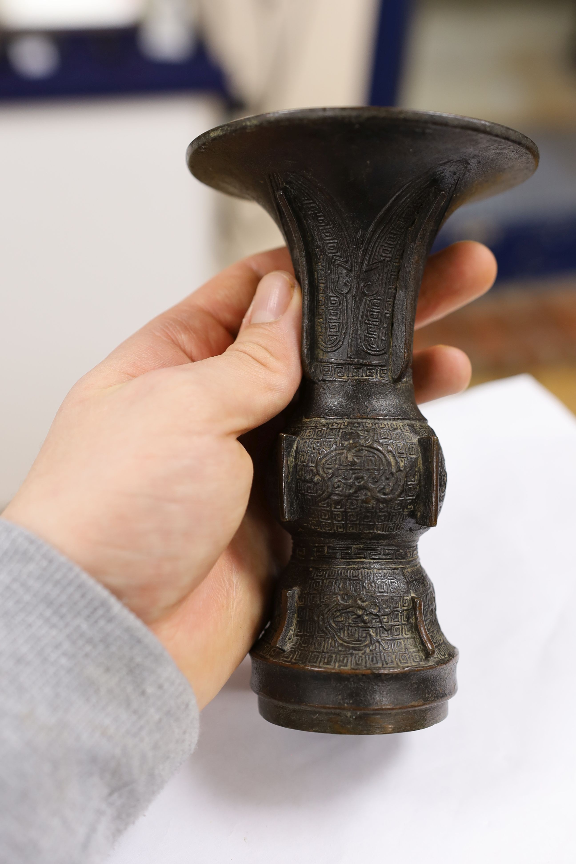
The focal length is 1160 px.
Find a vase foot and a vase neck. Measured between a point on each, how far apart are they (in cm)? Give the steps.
Vase foot: at (350, 717), depth ≈ 31.2 cm
Vase neck: at (362, 272), depth ≈ 33.0 cm
Offset across the image ≈ 12.3 cm
Depth offset = 33.0 - 31.2 = 1.8 cm
Straight-line distance = √(offset across the image² + depth offset²) = √(12.3² + 1.8²) = 12.4 cm
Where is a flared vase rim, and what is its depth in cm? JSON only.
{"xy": [365, 116], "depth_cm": 28.9}
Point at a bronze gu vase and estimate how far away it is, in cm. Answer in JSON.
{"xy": [357, 397], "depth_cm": 33.1}
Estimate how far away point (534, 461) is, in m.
0.458
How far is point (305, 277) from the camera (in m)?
0.337
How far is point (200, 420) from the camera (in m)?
0.307
